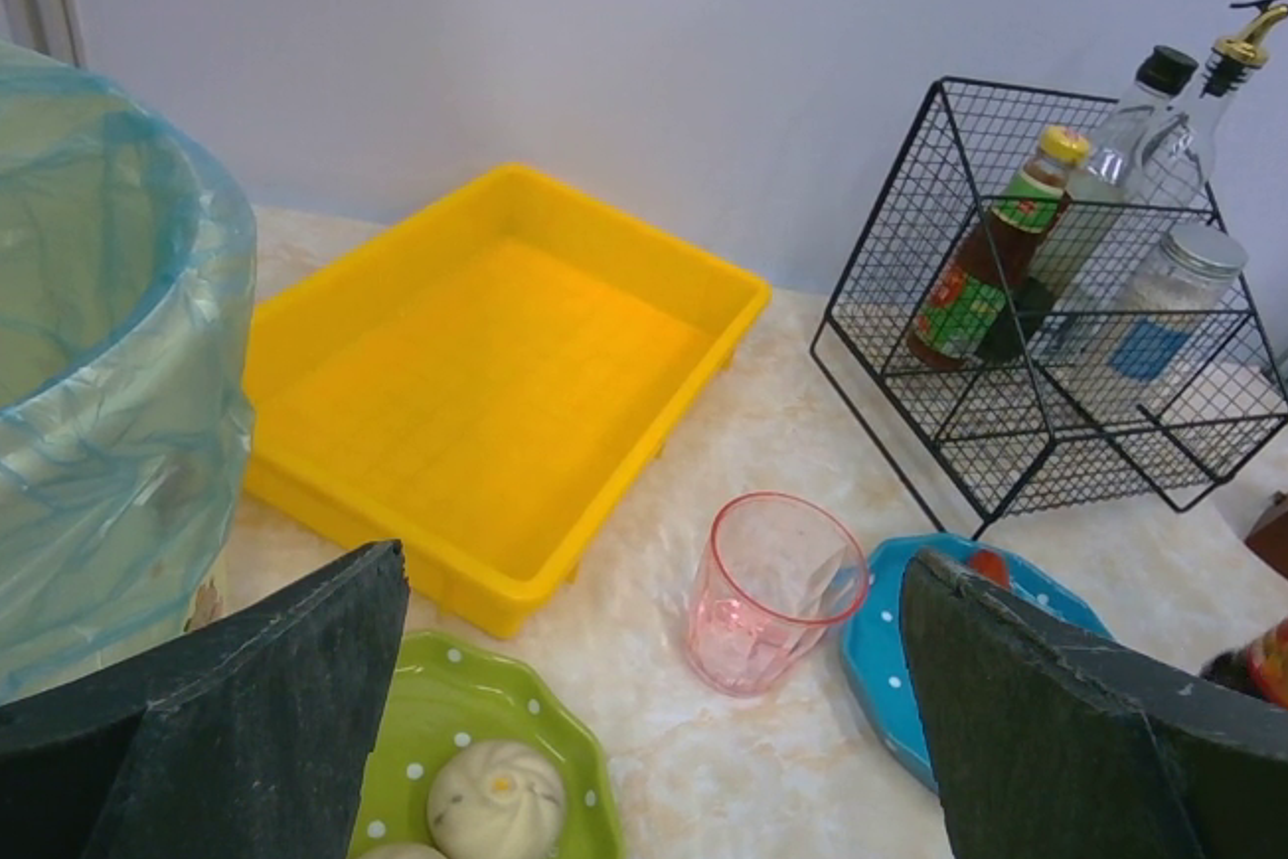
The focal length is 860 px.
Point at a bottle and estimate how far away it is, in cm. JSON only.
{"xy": [965, 301], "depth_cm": 64.4}
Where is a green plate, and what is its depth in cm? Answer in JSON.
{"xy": [471, 694], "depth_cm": 42.0}
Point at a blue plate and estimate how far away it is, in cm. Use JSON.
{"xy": [872, 646], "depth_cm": 50.3}
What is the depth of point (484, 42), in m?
0.639
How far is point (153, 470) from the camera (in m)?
0.234
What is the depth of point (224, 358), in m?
0.247
